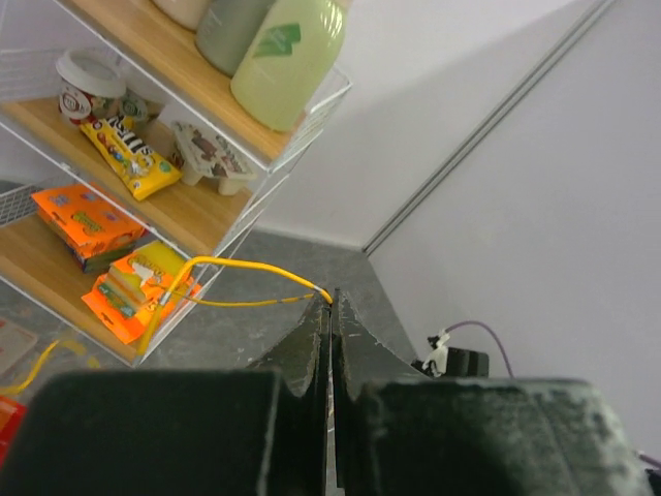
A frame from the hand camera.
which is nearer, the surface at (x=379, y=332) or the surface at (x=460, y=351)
The surface at (x=460, y=351).
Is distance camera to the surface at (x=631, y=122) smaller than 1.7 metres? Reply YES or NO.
YES.
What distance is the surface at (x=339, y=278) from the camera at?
1.078 metres.
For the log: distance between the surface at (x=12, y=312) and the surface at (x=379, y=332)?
0.743 metres.
